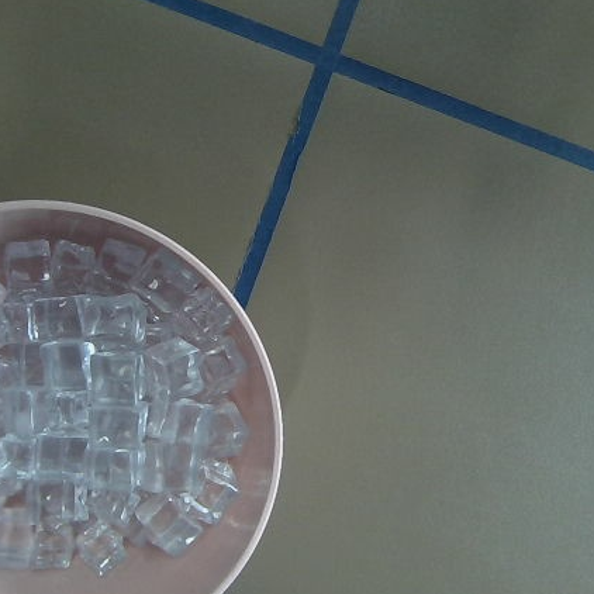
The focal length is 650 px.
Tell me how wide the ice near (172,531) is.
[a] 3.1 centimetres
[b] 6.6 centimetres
[a] 3.1 centimetres

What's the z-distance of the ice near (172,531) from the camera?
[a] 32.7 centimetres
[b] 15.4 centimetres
[a] 32.7 centimetres

